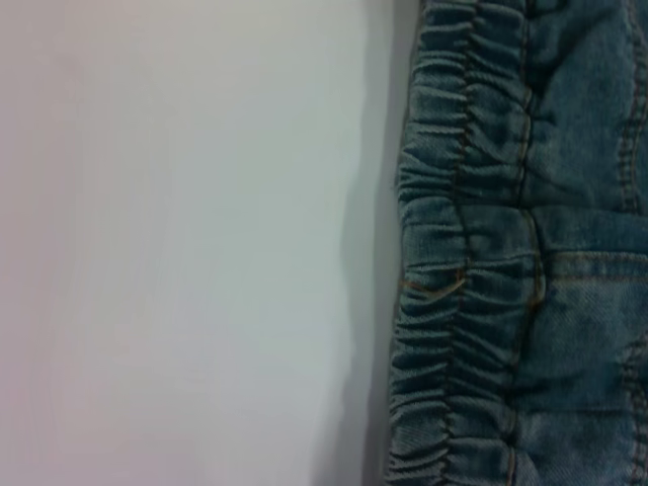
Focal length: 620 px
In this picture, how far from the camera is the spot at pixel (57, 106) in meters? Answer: The spot at pixel (57, 106) appears at a camera distance of 0.161 m.
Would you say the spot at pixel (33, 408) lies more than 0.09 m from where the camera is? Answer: yes
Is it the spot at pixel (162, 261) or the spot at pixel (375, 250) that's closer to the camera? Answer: From the camera's viewpoint, the closer of the spot at pixel (162, 261) and the spot at pixel (375, 250) is the spot at pixel (162, 261).
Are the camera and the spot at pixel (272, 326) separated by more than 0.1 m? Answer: yes
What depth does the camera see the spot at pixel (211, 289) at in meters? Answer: The picture puts the spot at pixel (211, 289) at a depth of 0.173 m.
